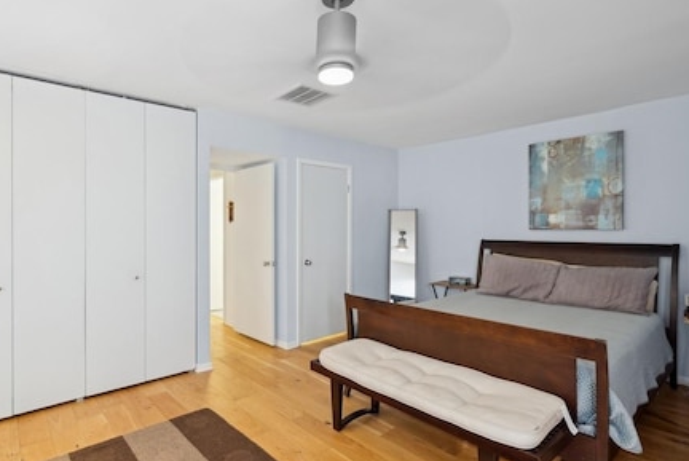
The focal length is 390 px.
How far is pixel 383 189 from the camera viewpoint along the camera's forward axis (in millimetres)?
5161

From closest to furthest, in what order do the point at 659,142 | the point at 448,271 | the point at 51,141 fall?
the point at 51,141 → the point at 659,142 → the point at 448,271

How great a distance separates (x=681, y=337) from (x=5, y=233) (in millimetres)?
5150

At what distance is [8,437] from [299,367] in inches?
85.6

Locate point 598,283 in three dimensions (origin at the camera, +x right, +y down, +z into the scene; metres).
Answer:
(2.04, 0.45, 3.54)

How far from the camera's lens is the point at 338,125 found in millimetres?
4020

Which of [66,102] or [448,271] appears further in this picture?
[448,271]

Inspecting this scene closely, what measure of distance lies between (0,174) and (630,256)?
4.90 metres

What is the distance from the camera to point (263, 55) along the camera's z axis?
7.75 feet

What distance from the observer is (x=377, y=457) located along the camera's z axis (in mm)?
2167

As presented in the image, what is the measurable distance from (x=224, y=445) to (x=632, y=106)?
4.23m

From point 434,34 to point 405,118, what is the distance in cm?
165

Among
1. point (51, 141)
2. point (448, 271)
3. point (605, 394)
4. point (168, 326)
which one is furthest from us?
point (448, 271)

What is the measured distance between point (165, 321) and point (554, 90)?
3578mm

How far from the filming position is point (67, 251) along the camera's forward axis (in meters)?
2.52

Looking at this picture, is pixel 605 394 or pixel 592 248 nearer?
pixel 605 394

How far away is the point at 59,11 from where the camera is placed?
5.86 feet

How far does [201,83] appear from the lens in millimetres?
2747

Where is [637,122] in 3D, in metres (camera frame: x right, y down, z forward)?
(2.42, -0.90, 3.78)

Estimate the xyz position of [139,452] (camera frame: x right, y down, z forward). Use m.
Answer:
(-1.18, 1.27, 2.00)

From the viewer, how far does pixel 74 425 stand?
224cm

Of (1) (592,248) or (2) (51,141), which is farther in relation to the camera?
(1) (592,248)

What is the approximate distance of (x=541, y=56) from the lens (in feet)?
8.75
